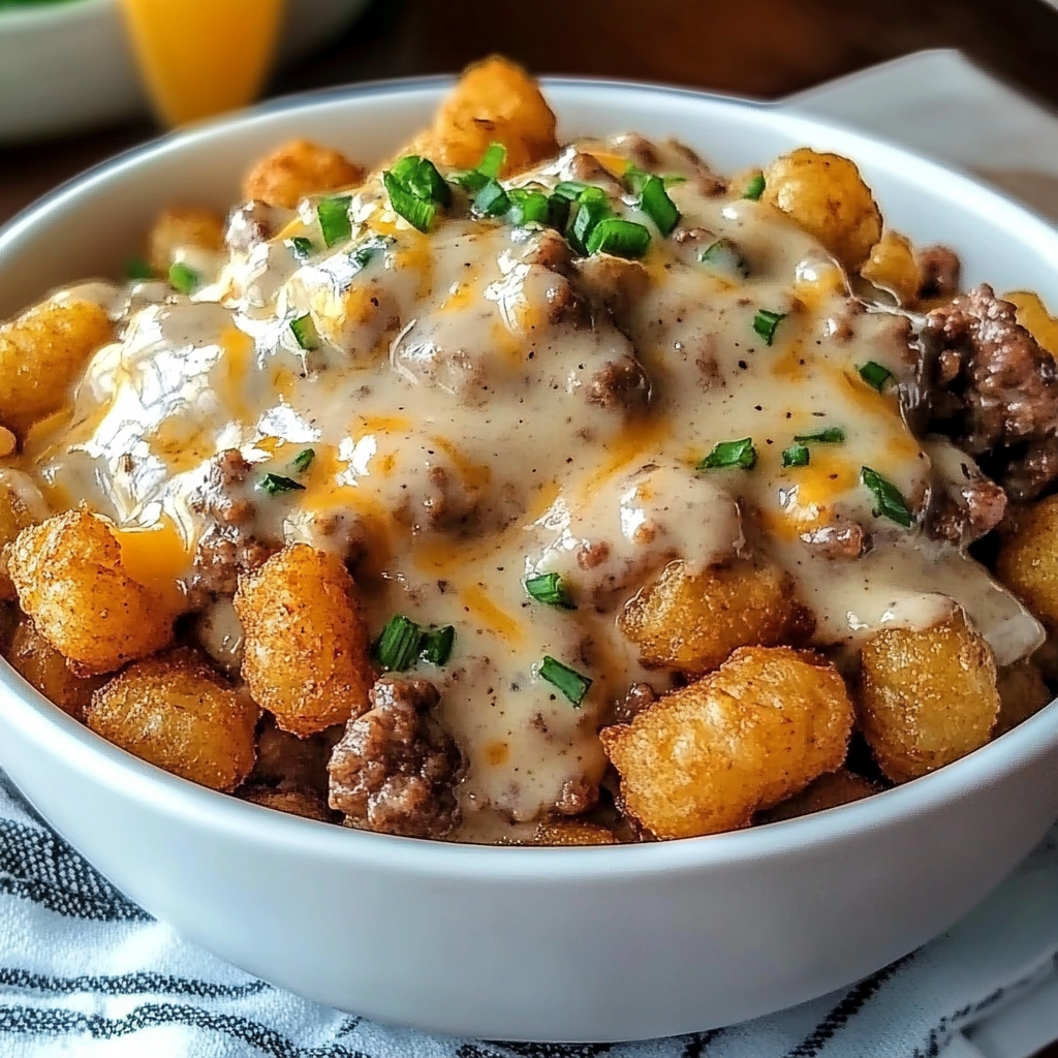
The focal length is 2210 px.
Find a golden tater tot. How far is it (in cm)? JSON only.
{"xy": [732, 742], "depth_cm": 26.5}
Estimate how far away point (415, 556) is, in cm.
29.1
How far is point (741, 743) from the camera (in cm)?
26.5
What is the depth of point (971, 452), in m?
0.316
